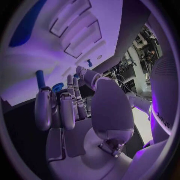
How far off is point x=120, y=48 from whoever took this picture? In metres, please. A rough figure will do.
0.20 metres.
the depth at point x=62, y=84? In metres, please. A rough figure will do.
0.24 metres.
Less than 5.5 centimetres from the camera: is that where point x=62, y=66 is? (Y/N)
N.
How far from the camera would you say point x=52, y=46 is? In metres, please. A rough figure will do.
0.06 metres.
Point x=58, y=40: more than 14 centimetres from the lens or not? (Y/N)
N.
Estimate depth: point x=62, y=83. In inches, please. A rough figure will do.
9 inches.
